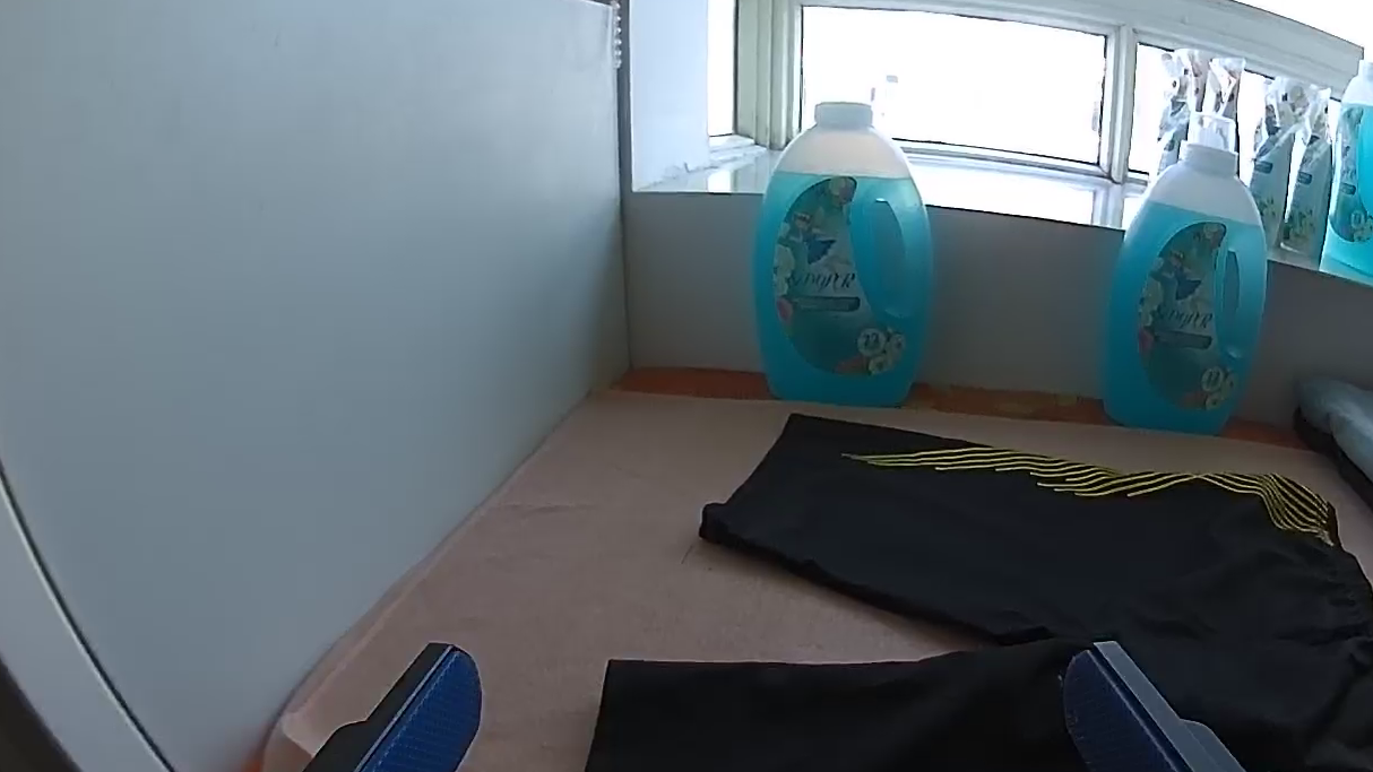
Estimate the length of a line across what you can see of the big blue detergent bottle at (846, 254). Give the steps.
Physical size ≈ 16.2 cm
Endpoints: (754, 254), (931, 254)
Size in the image = 931 - 754 = 177 px
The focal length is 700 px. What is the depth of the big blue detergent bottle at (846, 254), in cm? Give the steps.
Depth = focal length · physical size / size in the image = 700 · 16.2 / 177 = 64.1 cm
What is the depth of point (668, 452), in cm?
55.0
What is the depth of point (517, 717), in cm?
30.0
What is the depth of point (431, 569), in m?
0.398
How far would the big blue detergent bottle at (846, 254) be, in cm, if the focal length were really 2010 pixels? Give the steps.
Depth = focal length · physical size / size in the image = 2010 · 16.2 / 177 = 184.0 cm
